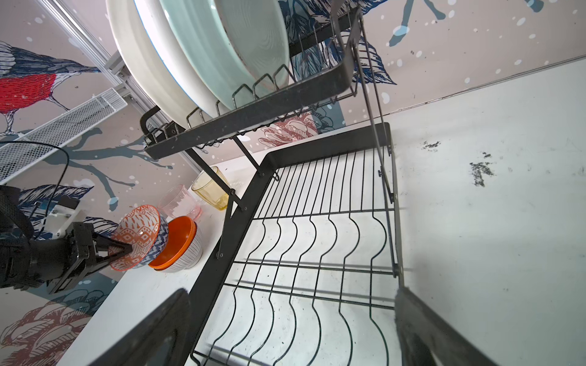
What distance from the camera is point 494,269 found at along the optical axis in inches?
8.64

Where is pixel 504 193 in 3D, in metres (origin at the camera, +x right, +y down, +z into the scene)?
(0.275, 0.017, 0.266)

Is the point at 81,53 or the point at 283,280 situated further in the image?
the point at 81,53

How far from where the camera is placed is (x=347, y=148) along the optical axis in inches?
17.09

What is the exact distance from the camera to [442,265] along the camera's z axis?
0.798 ft

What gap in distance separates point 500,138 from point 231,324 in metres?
0.492

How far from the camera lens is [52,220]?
0.345 m

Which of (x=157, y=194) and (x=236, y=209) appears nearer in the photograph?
(x=236, y=209)

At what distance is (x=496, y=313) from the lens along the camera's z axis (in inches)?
7.81

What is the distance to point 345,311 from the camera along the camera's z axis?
248mm

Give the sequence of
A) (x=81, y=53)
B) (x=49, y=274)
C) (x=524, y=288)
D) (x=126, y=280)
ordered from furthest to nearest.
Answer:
(x=81, y=53) → (x=126, y=280) → (x=49, y=274) → (x=524, y=288)

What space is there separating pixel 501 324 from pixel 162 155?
15.68 inches

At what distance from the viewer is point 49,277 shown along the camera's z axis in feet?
0.985

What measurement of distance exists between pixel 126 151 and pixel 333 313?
0.783m

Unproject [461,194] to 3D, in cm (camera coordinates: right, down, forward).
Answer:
(24.0, 1.9, 29.1)

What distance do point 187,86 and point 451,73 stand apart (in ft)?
1.763

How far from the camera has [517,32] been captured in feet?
1.254

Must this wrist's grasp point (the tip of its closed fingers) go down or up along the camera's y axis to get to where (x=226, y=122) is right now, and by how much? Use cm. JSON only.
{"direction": "up", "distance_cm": 10.1}

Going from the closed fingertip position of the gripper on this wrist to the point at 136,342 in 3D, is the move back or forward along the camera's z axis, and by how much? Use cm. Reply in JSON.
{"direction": "back", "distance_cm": 2.9}

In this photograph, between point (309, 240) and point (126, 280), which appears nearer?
point (309, 240)

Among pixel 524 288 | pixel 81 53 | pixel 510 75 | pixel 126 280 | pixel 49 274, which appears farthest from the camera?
pixel 81 53

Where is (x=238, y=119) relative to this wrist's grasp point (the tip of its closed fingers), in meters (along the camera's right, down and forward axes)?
(-0.048, -0.102, 0.094)

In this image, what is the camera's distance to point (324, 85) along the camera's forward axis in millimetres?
146

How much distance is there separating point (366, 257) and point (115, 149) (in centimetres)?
79.6

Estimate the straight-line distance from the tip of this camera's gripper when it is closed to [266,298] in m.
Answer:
0.240

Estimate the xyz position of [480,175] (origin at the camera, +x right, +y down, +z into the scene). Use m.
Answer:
(0.273, -0.006, 0.297)

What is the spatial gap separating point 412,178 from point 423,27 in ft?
0.996
